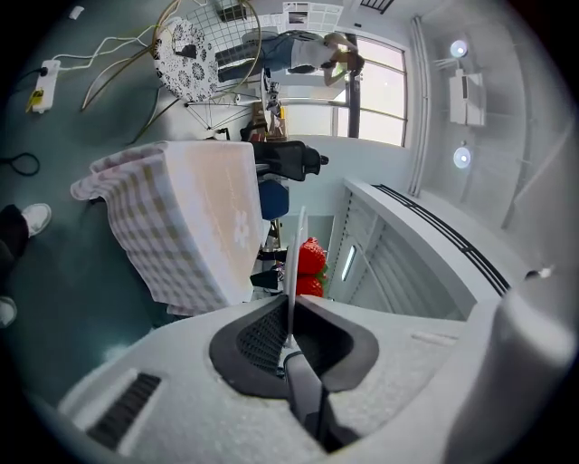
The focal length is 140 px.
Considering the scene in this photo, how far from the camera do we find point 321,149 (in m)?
3.504

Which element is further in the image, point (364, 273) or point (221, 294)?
point (364, 273)

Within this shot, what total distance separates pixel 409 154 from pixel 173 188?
5.716 m

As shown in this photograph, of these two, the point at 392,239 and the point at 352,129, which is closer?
the point at 392,239

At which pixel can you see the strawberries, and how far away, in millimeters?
(309, 260), 122 millimeters

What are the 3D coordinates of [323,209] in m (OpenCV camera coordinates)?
(1.128, -0.663, 4.507)

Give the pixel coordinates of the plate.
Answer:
(296,246)

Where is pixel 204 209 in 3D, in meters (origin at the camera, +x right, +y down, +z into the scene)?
(-0.231, -0.053, 0.330)

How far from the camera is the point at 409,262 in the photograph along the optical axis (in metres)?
1.668

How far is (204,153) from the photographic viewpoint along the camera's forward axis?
30.5 cm

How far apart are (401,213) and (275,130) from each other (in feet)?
10.296

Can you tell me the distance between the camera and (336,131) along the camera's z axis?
3.493 m

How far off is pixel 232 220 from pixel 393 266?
2675mm

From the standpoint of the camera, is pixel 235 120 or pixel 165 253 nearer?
pixel 165 253

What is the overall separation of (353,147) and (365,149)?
1.254 feet

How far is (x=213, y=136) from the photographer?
1.241m

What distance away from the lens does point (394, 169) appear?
3.610 m

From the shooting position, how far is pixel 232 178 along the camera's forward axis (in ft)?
1.641

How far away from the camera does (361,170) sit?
3.742 metres
